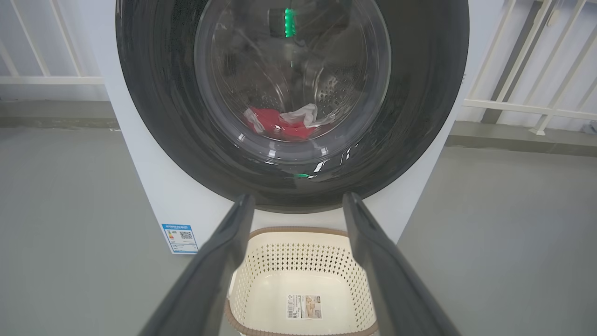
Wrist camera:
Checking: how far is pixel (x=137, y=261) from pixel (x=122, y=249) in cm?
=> I get 5.9cm.
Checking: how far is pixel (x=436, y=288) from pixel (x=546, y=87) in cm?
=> I get 133.1cm.
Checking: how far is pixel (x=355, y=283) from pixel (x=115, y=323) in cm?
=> I get 50.7cm.
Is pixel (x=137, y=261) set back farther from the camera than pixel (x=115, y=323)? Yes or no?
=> yes
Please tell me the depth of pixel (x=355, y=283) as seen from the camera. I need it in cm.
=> Estimated at 53.3cm.
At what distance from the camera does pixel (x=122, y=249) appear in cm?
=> Roughly 56.7cm from the viewpoint.
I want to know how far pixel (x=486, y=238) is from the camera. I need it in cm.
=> The camera is 78.0cm from pixel (x=486, y=238).
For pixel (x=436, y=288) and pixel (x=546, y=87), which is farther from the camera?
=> Pixel (x=546, y=87) is the farther one.
